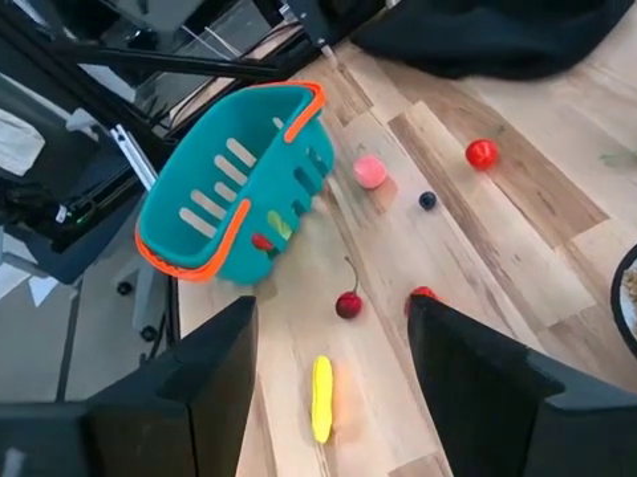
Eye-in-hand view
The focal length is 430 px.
Between the spot at pixel (328, 24) and the spot at pixel (222, 179), the nearer to the camera turns out to be the spot at pixel (222, 179).
The distance separating the spot at pixel (328, 24) and the spot at pixel (449, 334) is roughly sixty-three centimetres.
Between the spot at pixel (449, 334) and the spot at pixel (270, 366), the more distant from the lens is the spot at pixel (270, 366).
Relative to the camera, the spot at pixel (102, 318) sits at a depth of two hundred eighteen centimetres.
The camera sees the spot at pixel (118, 327) at a depth of two hundred five centimetres.
